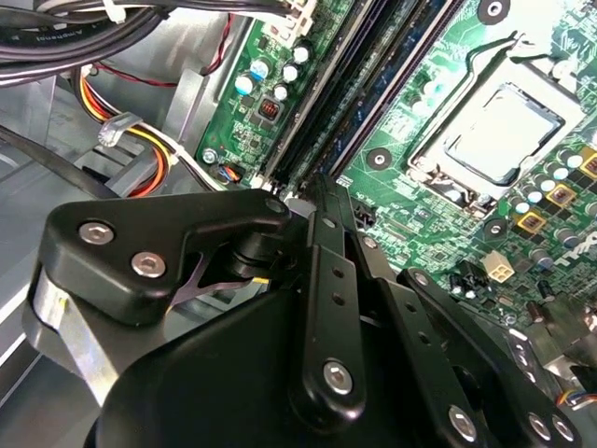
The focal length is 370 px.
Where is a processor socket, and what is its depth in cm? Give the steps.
Position in the image: (508, 114)
Opposite edges: (448, 99), (543, 157)
Apparent span = sqrt((543 - 448)^2 + (157 - 99)^2) = 111 px
Physical span: about 5.1 cm
Depth = focal length * physical span / apparent span = 370 * 5.1 / 111 = 17.0 cm
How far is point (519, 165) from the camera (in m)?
0.170
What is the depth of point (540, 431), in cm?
7.7
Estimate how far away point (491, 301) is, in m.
0.221
